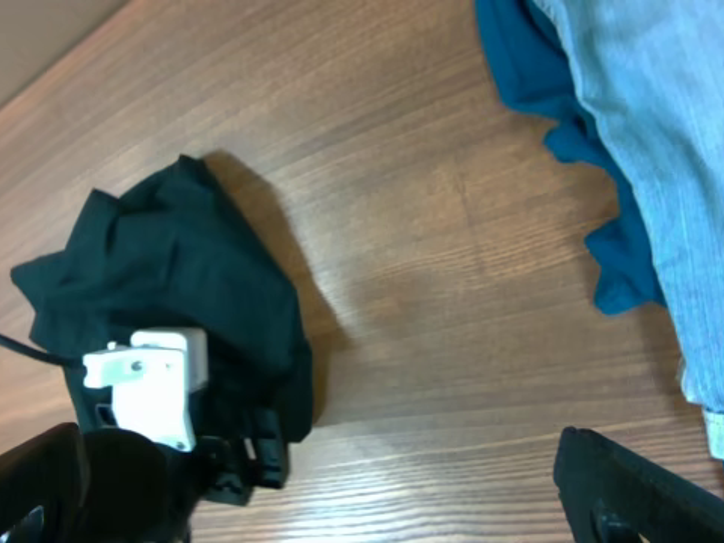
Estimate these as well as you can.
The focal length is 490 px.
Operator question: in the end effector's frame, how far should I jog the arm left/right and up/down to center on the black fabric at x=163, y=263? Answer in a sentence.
The sideways and vertical offset from the gripper's axis to the black fabric at x=163, y=263 is 15.2 cm to the left and 10.4 cm down.

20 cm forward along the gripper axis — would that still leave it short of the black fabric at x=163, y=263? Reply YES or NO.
YES

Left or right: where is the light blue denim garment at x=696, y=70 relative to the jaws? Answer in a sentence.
Compared with the jaws, the light blue denim garment at x=696, y=70 is off to the right.

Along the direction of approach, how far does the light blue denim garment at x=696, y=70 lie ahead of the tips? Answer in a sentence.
Along the gripper's pointing direction, the light blue denim garment at x=696, y=70 lies ahead of the fingertips by 21.4 cm.

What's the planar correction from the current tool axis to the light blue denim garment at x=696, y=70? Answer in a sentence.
To center the light blue denim garment at x=696, y=70 on the tool axis, the gripper moves 19.6 cm to the right and 6.1 cm up.

